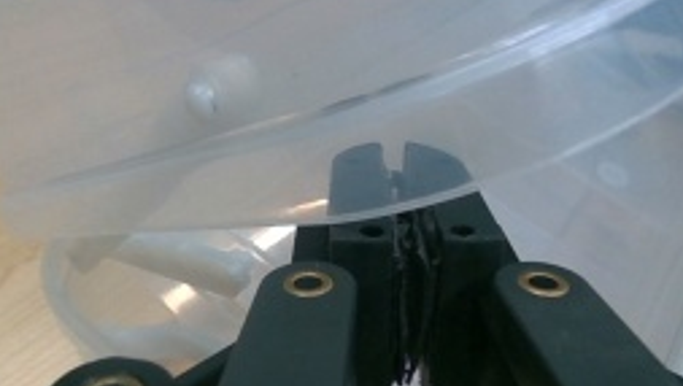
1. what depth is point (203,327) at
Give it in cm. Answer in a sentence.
Point (203,327) lies at roughly 27.4 cm from the camera.
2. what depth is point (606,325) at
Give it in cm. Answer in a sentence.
Point (606,325) lies at roughly 6.9 cm from the camera.
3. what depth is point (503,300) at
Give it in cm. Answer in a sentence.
Point (503,300) lies at roughly 7.4 cm from the camera.
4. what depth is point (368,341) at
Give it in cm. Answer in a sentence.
Point (368,341) lies at roughly 8.4 cm from the camera.
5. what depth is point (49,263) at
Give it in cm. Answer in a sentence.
Point (49,263) lies at roughly 29.6 cm from the camera.
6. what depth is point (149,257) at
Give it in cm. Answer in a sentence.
Point (149,257) lies at roughly 28.4 cm from the camera.
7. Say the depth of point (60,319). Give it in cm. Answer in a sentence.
Point (60,319) has a depth from the camera of 27.9 cm.
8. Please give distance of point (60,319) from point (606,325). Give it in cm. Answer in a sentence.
Between point (60,319) and point (606,325), the distance is 27.1 cm.
